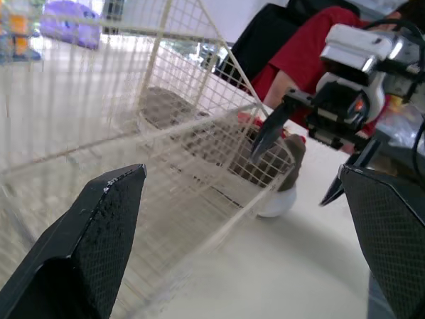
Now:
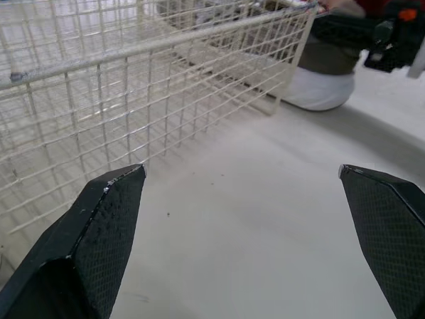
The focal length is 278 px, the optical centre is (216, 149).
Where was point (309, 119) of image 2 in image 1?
[260, 225]
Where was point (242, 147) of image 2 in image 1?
[211, 254]
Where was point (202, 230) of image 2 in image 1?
out of view
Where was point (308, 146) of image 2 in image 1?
[259, 252]
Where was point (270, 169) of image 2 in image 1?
[233, 276]
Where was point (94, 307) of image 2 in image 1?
on the gripper
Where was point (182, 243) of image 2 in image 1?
out of view
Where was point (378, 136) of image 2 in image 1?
[308, 241]
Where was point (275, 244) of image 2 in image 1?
out of view
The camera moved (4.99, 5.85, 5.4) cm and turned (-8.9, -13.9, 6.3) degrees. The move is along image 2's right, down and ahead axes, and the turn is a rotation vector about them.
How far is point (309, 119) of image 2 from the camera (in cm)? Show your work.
In image 1: (260, 225)
Lens distortion: small
With the camera's turn undone = (260, 225) rotated by (8.9, 13.9, -6.3) degrees = (337, 175)
Shift in y = 175 - 119 = 56 px
Pixels from centre = 175 - 149 = 26 px
Depth = (focal length × move down - pixels from centre × move ahead) / shift = (278 × 5.85 - 26 × 5.4) / 56 = (1626.3 - 140.4) / 56 = 1485.9 / 56 = 26.5 cm
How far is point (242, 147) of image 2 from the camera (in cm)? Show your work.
In image 1: (211, 254)
Lens distortion: small
With the camera's turn undone = (211, 254) rotated by (8.9, 13.9, -6.3) degrees = (287, 205)
Shift in y = 205 - 147 = 58 px
Pixels from centre = 205 - 149 = 56 px
Depth = (focal length × move down - pixels from centre × move ahead) / shift = (278 × 5.85 - 56 × 5.4) / 58 = (1626.3 - 302.4) / 58 = 1323.9 / 58 = 22.8 cm
